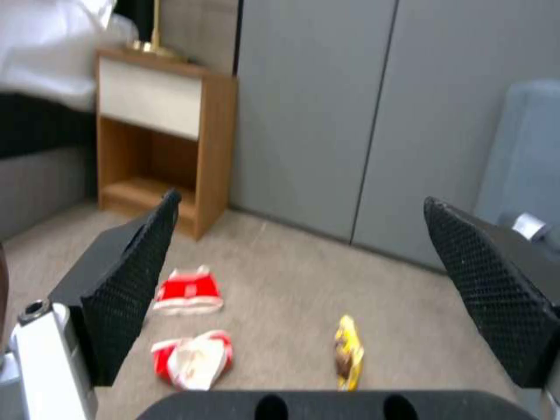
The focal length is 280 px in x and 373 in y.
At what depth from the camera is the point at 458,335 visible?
80.8cm

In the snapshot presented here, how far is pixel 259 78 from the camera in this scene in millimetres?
1103

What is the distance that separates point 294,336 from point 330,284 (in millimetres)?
265

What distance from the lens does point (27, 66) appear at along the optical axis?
73.0cm

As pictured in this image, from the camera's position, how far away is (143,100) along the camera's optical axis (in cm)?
88.4

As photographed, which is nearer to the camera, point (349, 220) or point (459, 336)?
point (459, 336)

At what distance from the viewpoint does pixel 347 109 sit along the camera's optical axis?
105.8 cm

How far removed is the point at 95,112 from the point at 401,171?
1101mm

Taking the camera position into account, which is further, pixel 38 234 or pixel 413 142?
pixel 413 142

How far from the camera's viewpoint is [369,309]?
83.8cm

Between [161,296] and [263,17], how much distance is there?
815 millimetres

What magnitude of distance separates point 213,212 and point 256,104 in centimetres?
36.0

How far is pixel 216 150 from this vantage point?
101.5 cm

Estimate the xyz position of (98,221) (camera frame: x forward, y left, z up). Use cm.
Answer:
(97.1, 62.7, -3.1)

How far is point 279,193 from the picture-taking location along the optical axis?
119.3 centimetres

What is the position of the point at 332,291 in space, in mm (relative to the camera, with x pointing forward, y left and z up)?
(879, -160, -190)

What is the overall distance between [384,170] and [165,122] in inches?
30.83

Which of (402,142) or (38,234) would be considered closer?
(38,234)

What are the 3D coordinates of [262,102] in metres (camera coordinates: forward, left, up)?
(1.122, 0.074, 0.317)

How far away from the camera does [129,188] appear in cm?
106.8

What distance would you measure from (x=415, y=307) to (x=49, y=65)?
47.06 inches
